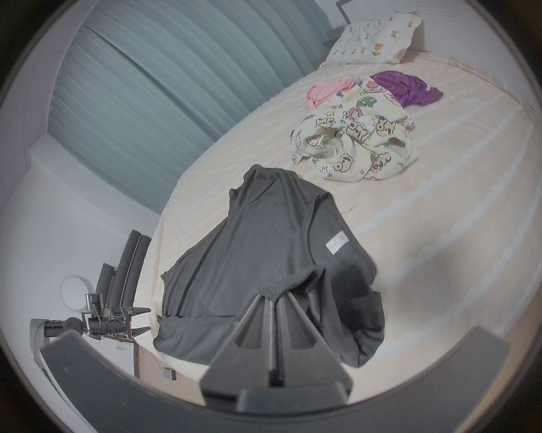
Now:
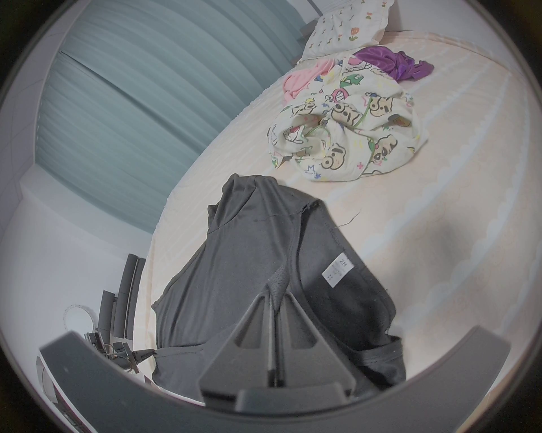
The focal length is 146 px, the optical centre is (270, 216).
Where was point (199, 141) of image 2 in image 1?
[215, 128]
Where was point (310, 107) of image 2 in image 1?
[330, 122]
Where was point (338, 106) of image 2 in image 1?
[352, 125]
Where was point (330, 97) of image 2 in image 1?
[347, 113]
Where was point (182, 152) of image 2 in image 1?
[196, 137]
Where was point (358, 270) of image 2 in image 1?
[351, 243]
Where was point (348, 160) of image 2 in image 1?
[354, 167]
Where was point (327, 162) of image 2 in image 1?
[338, 166]
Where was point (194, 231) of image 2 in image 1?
[212, 210]
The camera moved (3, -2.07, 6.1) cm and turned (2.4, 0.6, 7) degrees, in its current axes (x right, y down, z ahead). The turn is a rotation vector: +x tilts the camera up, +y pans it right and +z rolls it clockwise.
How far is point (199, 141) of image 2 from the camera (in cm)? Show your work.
Match in image 1: (215, 128)
Lens distortion: too large to triangulate
Depth by eye: about 128.7 cm
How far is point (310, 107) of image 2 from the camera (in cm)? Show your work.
Match in image 1: (330, 122)
Lens distortion: too large to triangulate
Depth by eye: about 17.0 cm
